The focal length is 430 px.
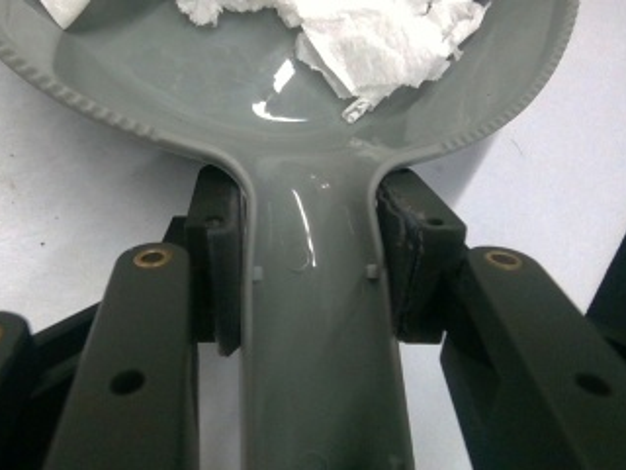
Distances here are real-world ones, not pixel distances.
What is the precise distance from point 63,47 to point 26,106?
0.064ft

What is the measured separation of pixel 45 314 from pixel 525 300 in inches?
4.09

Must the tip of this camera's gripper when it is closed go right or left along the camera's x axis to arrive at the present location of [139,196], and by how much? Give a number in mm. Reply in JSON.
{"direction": "left", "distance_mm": 42}

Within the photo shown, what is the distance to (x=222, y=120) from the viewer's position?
116 mm

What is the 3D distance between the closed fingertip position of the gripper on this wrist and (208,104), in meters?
0.040

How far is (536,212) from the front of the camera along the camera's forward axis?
0.148m

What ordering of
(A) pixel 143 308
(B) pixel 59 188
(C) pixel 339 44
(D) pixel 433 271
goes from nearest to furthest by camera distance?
(A) pixel 143 308 < (D) pixel 433 271 < (B) pixel 59 188 < (C) pixel 339 44

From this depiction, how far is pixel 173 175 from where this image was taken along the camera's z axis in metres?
0.113

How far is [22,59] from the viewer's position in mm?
81

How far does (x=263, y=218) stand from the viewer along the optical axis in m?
0.097

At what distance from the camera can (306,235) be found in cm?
9.6

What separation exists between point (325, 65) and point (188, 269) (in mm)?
79

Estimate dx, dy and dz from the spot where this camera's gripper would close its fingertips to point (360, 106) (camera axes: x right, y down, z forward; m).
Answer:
(0.019, -0.033, 0.020)

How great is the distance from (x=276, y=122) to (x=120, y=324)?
79 millimetres

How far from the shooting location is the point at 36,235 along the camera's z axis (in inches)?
4.00

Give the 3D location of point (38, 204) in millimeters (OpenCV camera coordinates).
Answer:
(-71, -8, 103)

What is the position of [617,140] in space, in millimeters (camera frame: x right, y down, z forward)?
(111, -35, 165)

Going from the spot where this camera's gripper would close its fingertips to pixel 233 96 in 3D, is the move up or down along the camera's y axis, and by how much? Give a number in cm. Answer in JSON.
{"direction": "up", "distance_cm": 3.4}

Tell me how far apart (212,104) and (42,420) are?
3.40 inches

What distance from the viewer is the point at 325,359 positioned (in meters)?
0.087

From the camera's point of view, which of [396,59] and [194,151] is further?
[396,59]

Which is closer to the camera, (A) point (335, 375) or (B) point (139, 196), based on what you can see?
(A) point (335, 375)

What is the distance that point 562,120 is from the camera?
0.158 m

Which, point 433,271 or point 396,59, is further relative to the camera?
point 396,59

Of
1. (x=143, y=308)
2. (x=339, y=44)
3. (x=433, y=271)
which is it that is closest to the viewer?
(x=143, y=308)

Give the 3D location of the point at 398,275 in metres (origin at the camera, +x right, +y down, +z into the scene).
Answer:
(0.017, 0.008, 0.089)

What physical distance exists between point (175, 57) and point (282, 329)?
3.17 inches
